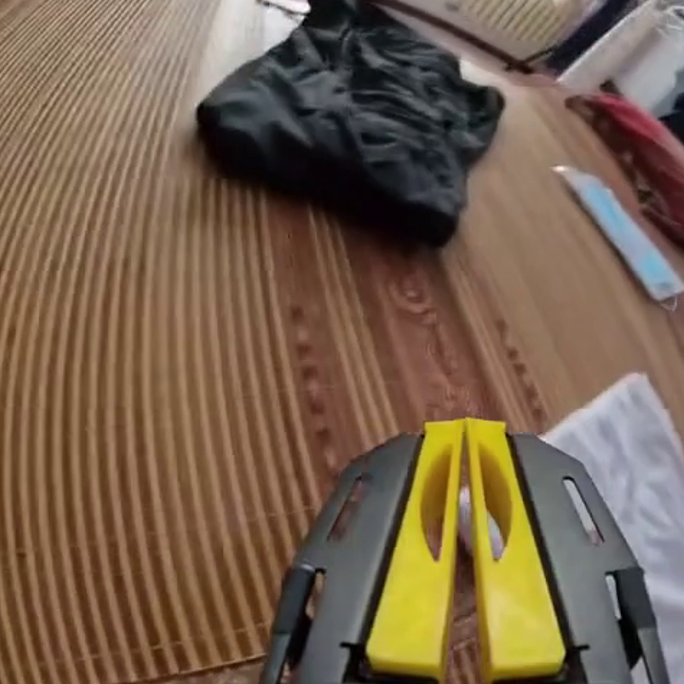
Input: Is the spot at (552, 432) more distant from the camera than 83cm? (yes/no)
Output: no
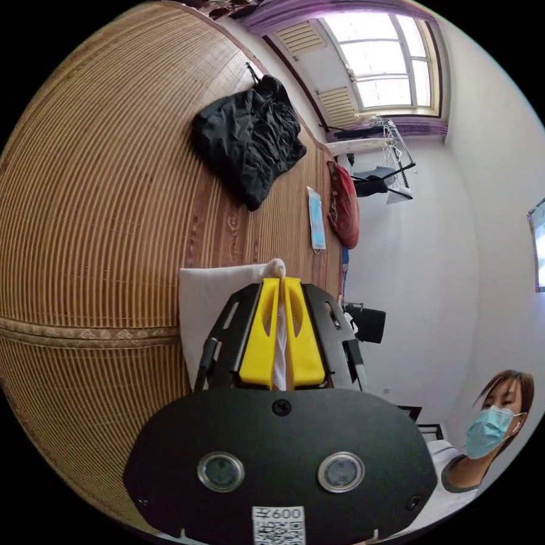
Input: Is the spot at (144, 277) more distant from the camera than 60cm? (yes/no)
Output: no
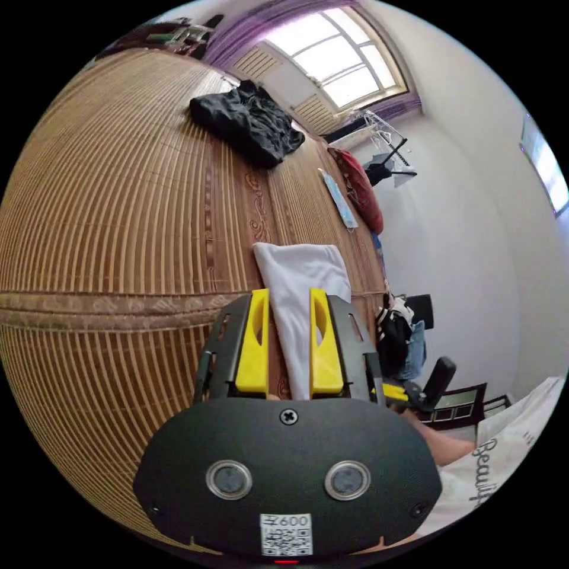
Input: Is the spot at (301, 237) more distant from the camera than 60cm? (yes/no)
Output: no
